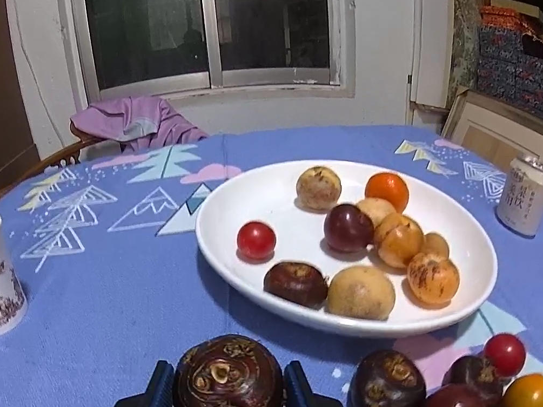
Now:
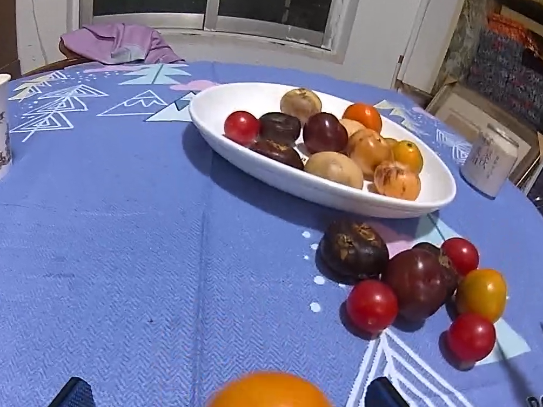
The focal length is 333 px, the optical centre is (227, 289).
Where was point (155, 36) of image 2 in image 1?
[164, 106]
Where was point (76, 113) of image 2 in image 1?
[87, 229]
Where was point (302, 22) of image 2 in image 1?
[306, 60]
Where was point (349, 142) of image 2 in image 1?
[375, 235]
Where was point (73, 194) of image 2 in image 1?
[89, 349]
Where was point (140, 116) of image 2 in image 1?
[151, 228]
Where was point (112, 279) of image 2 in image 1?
out of view
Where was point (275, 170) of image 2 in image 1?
[295, 313]
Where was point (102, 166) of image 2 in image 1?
[116, 307]
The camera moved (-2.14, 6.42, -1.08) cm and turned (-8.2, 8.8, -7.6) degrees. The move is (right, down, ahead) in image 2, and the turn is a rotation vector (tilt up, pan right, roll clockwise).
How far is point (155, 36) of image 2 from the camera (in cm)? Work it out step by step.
In image 1: (164, 106)
Lens distortion: too large to triangulate
Depth ≈ 81.8 cm
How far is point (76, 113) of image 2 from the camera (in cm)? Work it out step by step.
In image 1: (87, 229)
Lens distortion: too large to triangulate
Depth ≈ 31.5 cm
